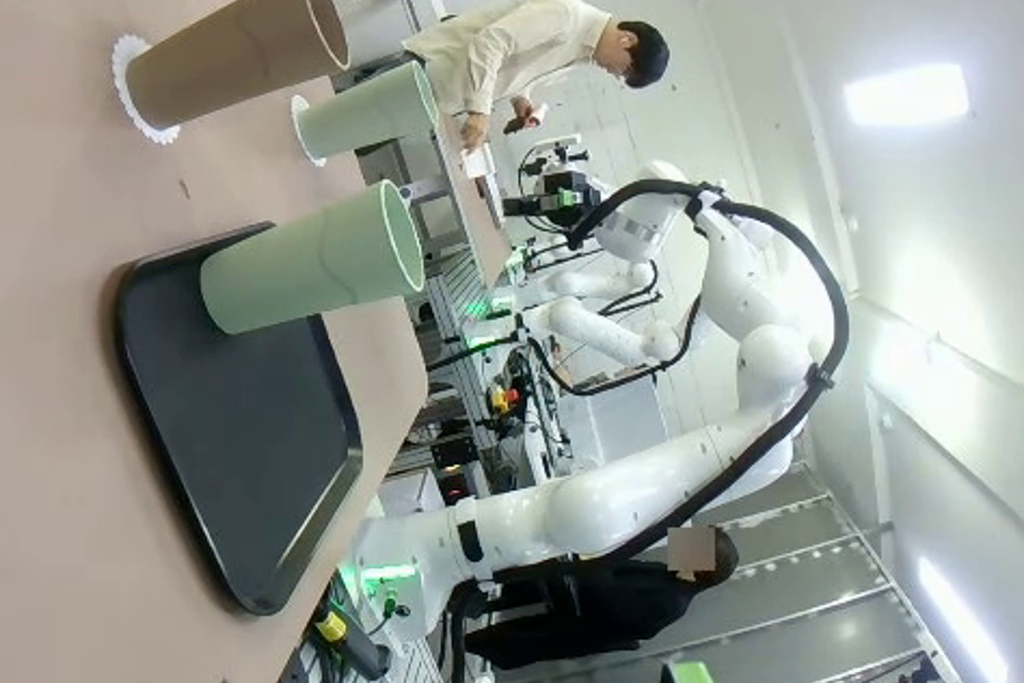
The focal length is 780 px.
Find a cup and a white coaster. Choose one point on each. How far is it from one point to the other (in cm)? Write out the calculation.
Cup: at (353, 251), depth ≈ 53.5 cm
White coaster: at (128, 46), depth ≈ 53.2 cm
Offset in the image plane ≈ 25.7 cm
Depth offset = 53.5 - 53.2 = 0.3 cm
Straight-line distance = √(offset in the image plane² + depth offset²) = √(25.7² + 0.3²) = 25.7 cm
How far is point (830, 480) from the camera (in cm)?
512.4
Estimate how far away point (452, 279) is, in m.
2.623
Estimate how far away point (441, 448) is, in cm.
290.7
